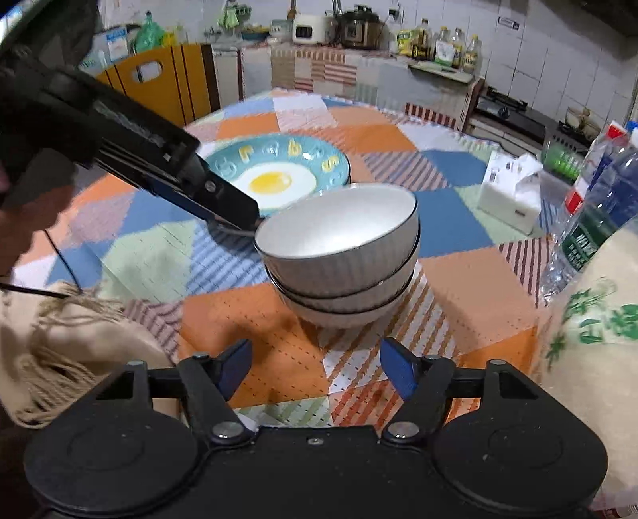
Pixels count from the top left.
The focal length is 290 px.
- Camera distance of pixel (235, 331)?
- 25.1 centimeters
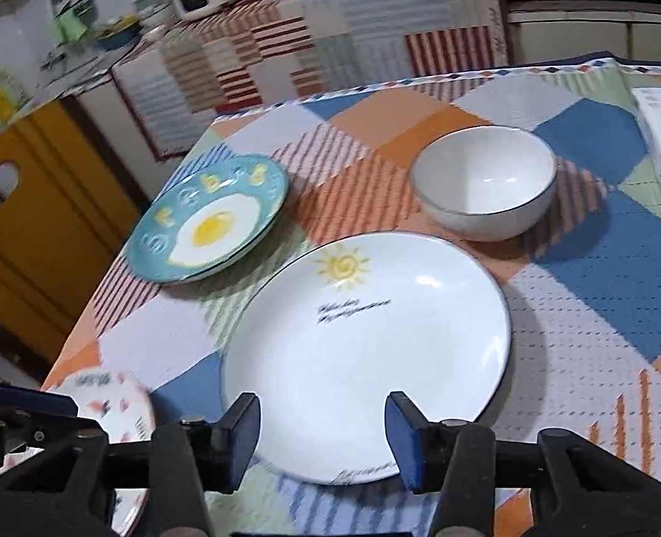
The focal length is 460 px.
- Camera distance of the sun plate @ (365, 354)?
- 32.4 centimeters
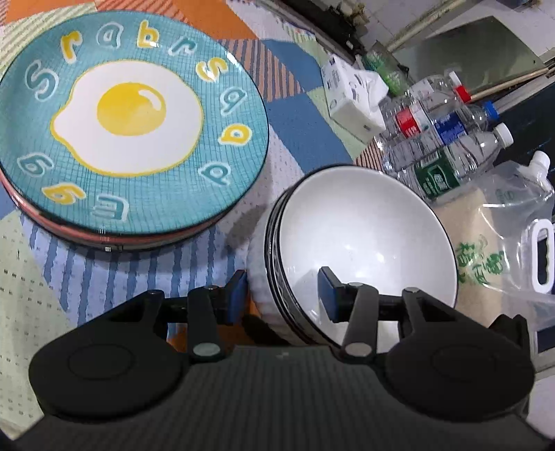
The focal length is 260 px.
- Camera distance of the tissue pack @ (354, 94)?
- 33.7 centimeters
